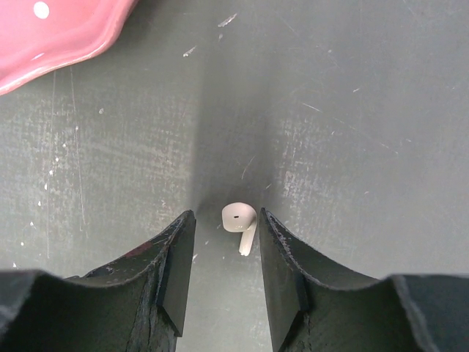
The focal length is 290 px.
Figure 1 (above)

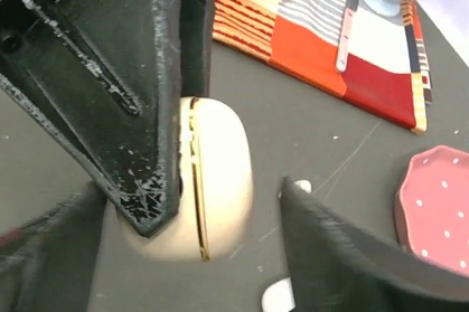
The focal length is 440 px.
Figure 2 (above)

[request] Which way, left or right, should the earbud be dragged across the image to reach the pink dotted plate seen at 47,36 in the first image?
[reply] left
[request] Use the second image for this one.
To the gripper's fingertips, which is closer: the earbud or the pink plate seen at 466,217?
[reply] the earbud
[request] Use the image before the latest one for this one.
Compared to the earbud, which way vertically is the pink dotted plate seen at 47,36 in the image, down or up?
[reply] up
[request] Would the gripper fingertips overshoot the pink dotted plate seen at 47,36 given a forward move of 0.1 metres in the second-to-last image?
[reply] yes
